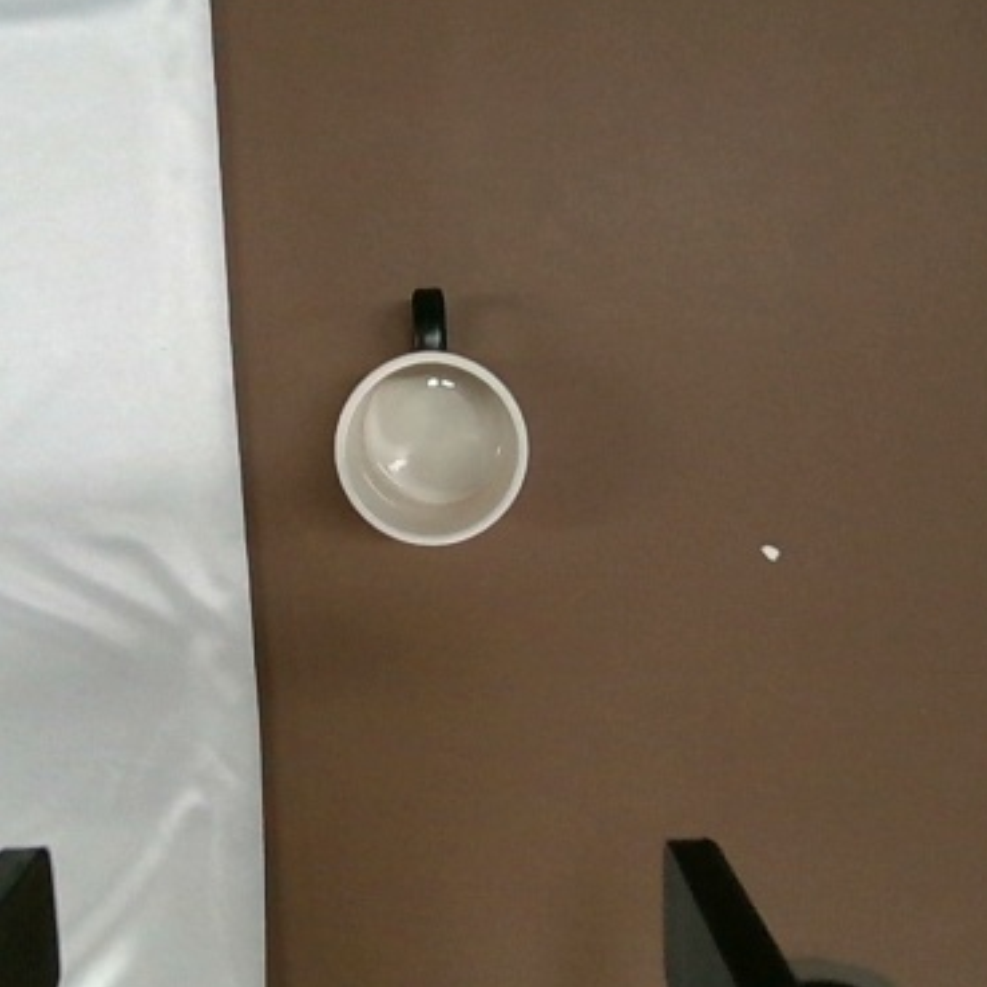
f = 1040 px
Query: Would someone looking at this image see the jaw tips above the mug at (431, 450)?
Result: No.
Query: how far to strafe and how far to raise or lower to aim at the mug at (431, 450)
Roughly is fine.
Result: Right by 0.01 m; up by 0.03 m.
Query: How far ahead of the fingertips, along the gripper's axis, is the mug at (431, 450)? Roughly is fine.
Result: Approx. 0.43 m.
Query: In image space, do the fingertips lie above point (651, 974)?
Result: Yes.
